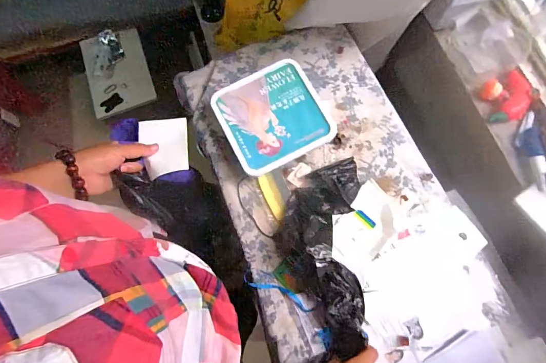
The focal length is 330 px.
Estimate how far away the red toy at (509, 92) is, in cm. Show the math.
Edge pixels: (487, 117), (535, 94)
Real size: about 9.9 cm
Size in the image = sqrt((535 - 487)^2 + (117 - 94)^2) = 53 px
Depth = focal length * real size / size in the image = 330 * 9.9 / 53 = 61.6 cm
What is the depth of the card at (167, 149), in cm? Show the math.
Edge pixels: (153, 120), (153, 180)
Real size: about 9.8 cm
Size in the image = 180 - 120 = 60 px
Depth = focal length * real size / size in the image = 330 * 9.8 / 60 = 53.9 cm
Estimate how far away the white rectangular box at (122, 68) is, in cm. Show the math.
Edge pixels: (103, 31), (127, 111)
Real size: about 32.5 cm
Size in the image = sqrt((127 - 103)^2 + (111 - 31)^2) = 84 px
Depth = focal length * real size / size in the image = 330 * 32.5 / 84 = 127.7 cm
